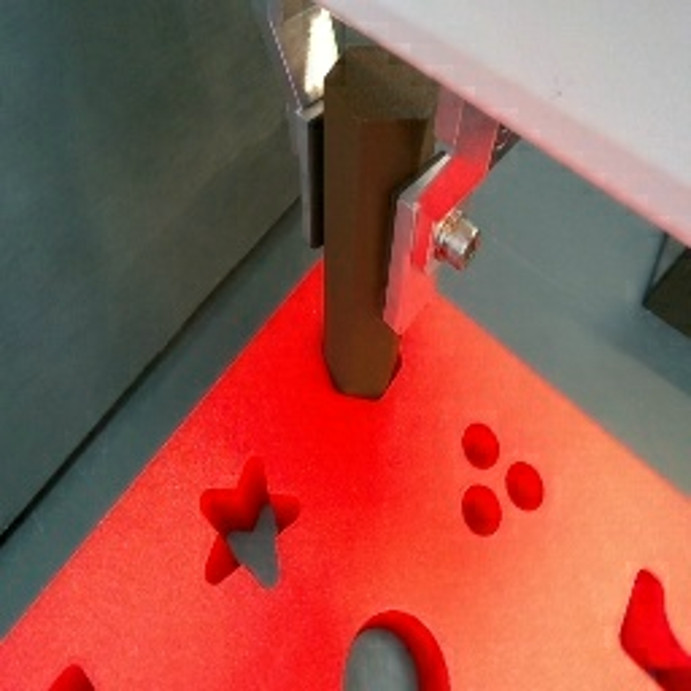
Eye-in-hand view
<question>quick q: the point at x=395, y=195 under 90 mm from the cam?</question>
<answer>no</answer>
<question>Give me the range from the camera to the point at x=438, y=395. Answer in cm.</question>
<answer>18.4 cm</answer>
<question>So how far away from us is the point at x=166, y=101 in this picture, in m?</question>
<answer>0.228 m</answer>
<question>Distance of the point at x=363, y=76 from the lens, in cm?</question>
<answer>12.0 cm</answer>
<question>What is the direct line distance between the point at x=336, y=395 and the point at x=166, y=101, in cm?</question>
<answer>15.6 cm</answer>
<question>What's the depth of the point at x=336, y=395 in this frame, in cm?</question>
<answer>18.3 cm</answer>
